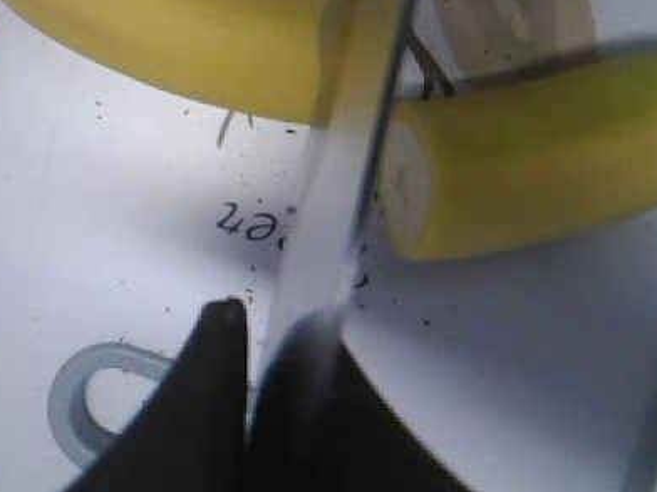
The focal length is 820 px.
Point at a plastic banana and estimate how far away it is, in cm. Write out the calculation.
Location: (562, 154)
Endpoints: (567, 71), (599, 225)
Apparent size = sqrt((599 - 567)^2 + (225 - 71)^2) = 157 px
Physical size: about 3.5 cm
Depth = focal length * physical size / apparent size = 820 * 3.5 / 157 = 18.3 cm
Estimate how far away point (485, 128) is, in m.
0.183
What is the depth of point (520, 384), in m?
0.226
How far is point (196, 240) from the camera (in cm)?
23.4
